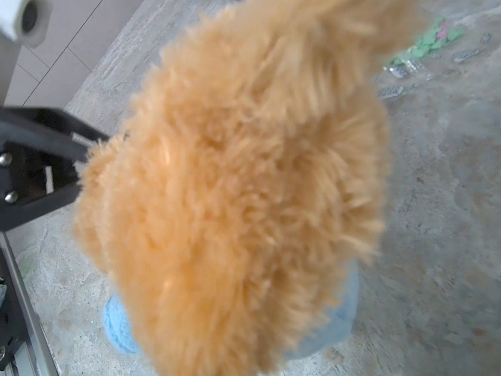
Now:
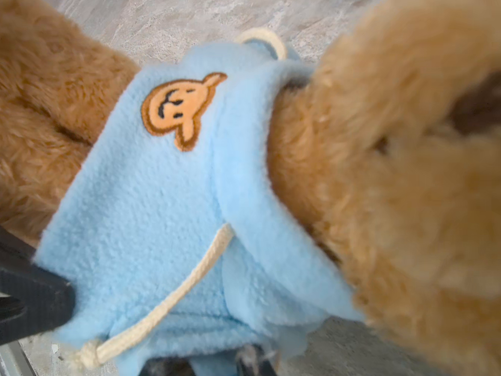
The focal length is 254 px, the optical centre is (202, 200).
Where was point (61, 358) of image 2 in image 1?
out of view
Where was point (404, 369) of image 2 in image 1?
out of view
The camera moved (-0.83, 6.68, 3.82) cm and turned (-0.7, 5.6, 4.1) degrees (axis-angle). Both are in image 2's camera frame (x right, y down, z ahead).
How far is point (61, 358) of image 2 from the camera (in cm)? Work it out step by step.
Same point in image 1: out of view, so can't triangulate
Depth by eye: about 20.9 cm
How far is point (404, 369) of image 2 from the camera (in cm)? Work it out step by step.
Same point in image 1: out of view, so can't triangulate
Depth by eye: about 12.2 cm
